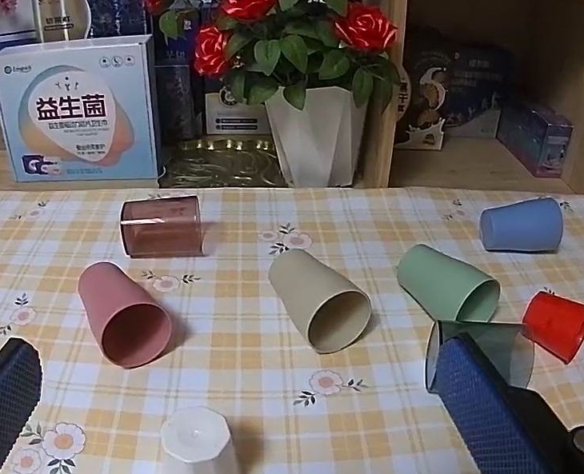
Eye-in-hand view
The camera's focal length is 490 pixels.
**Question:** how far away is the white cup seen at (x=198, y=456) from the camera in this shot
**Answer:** Depth: 0.303 m.

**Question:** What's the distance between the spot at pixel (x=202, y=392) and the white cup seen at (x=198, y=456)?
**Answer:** Best guess: 0.125 m.

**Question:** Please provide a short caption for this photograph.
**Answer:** Colorful cups lie scattered on a checkered floral tablecloth.

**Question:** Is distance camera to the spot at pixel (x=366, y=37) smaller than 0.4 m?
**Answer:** nope

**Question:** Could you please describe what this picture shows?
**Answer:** The picture shows several cups of various colors, most of them lying on their sides, on a yellow and white checkered tablecloth with floral designs, with red flowers in a white vase and packaged boxes in the background and dark blue gripper fingers at the edges.

